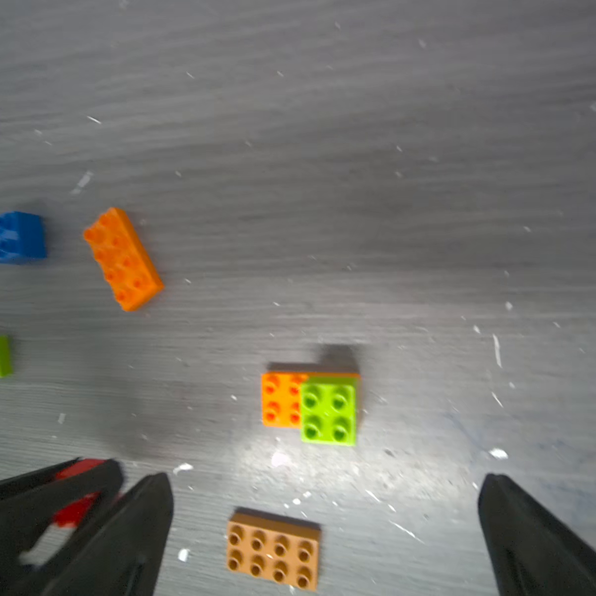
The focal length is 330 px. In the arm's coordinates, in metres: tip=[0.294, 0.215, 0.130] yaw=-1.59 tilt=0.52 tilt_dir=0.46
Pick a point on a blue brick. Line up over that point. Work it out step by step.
Blue brick: pixel (13, 237)
Spot straight below the gripper: (386, 386)
Offset right in the image ≈ -0.270 m
Offset up in the image ≈ 0.092 m
Image right, in the arm's axes = (cos(yaw), sin(yaw)) = (cos(-1.59), sin(-1.59)) = (-0.019, -1.000)
Image up, in the arm's axes = (-sin(yaw), cos(yaw)) = (1.000, -0.019)
Move = offset right × image right + offset up × image up = -0.270 × (-0.019, -1.000) + 0.092 × (1.000, -0.019) = (0.097, 0.268) m
Goal = tip + move = (0.294, 0.215) + (0.097, 0.268) = (0.391, 0.483) m
Length of the move = √(0.097² + 0.268²) = 0.285 m
Lined up before moving (within 0.02 m)? 0.285 ≥ 0.02, so no
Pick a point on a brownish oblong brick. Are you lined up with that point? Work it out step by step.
Brownish oblong brick: pixel (273, 549)
Spot straight below the gripper: (386, 386)
Offset right in the image ≈ -0.071 m
Offset up in the image ≈ -0.101 m
Image right, in the arm's axes = (cos(yaw), sin(yaw)) = (cos(-1.59), sin(-1.59)) = (-0.019, -1.000)
Image up, in the arm's axes = (-sin(yaw), cos(yaw)) = (1.000, -0.019)
Move = offset right × image right + offset up × image up = -0.071 × (-0.019, -1.000) + (-0.101) × (1.000, -0.019) = (-0.100, 0.073) m
Goal = tip + move = (0.294, 0.215) + (-0.100, 0.073) = (0.194, 0.288) m
Length of the move = √((-0.100)² + 0.073²) = 0.124 m
Lined up (within 0.02 m)? 0.124 ≥ 0.02, so no
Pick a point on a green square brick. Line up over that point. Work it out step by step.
Green square brick: pixel (330, 410)
Spot straight below the gripper: (386, 386)
Offset right in the image ≈ -0.028 m
Offset up in the image ≈ -0.008 m
Image right, in the arm's axes = (cos(yaw), sin(yaw)) = (cos(-1.59), sin(-1.59)) = (-0.019, -1.000)
Image up, in the arm's axes = (-sin(yaw), cos(yaw)) = (1.000, -0.019)
Move = offset right × image right + offset up × image up = -0.028 × (-0.019, -1.000) + (-0.008) × (1.000, -0.019) = (-0.007, 0.028) m
Goal = tip + move = (0.294, 0.215) + (-0.007, 0.028) = (0.287, 0.243) m
Length of the move = √((-0.007)² + 0.028²) = 0.029 m
Lined up before moving (within 0.02 m)? 0.029 ≥ 0.02, so no
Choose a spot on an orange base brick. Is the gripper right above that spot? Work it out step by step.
Orange base brick: pixel (280, 400)
Spot straight below the gripper: (386, 386)
Offset right in the image ≈ -0.066 m
Offset up in the image ≈ -0.009 m
Image right, in the arm's axes = (cos(yaw), sin(yaw)) = (cos(-1.59), sin(-1.59)) = (-0.019, -1.000)
Image up, in the arm's axes = (-sin(yaw), cos(yaw)) = (1.000, -0.019)
Move = offset right × image right + offset up × image up = -0.066 × (-0.019, -1.000) + (-0.009) × (1.000, -0.019) = (-0.008, 0.066) m
Goal = tip + move = (0.294, 0.215) + (-0.008, 0.066) = (0.286, 0.281) m
Length of the move = √((-0.008)² + 0.066²) = 0.066 m
Lined up (within 0.02 m)? 0.066 ≥ 0.02, so no
